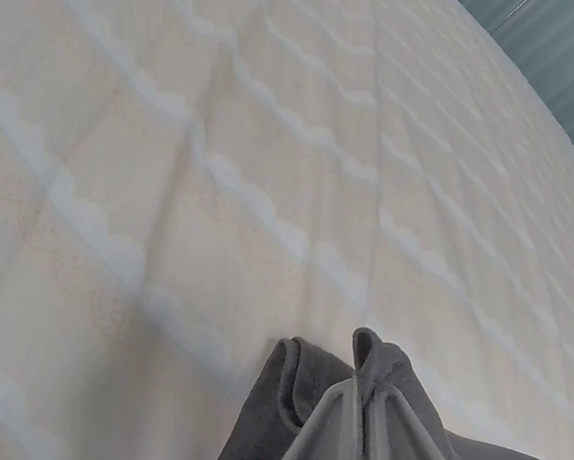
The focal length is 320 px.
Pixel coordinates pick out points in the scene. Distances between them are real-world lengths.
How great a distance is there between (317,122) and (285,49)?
0.086m

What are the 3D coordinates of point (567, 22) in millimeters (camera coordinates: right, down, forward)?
(1090, -872, 816)

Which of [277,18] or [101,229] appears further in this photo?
[277,18]

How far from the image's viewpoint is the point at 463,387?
0.189m

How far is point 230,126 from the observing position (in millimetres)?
200

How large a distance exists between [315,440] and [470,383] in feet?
0.620

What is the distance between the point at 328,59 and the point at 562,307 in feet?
1.339

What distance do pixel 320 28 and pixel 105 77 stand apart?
22.9 centimetres

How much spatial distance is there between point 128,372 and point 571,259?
1.878ft

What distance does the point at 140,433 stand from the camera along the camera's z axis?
0.115 m

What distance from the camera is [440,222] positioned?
0.817 feet

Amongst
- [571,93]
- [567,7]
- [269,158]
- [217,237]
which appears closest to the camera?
[217,237]

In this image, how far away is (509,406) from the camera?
198 mm

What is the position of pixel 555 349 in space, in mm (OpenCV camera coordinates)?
(290, 139, 259)

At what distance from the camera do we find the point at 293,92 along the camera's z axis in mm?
241

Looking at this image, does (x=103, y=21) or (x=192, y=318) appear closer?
(x=192, y=318)

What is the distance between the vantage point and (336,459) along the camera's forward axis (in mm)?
60

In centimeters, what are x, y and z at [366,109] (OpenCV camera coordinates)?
(6.8, -10.9, 26.9)

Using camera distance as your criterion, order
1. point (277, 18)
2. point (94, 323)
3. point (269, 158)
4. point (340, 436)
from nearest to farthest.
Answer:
point (340, 436)
point (94, 323)
point (269, 158)
point (277, 18)

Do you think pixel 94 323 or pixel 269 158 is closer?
pixel 94 323

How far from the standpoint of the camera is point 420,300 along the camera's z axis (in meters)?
0.205

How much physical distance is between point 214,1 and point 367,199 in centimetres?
21.6

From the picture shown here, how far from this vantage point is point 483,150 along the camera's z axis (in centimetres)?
35.3
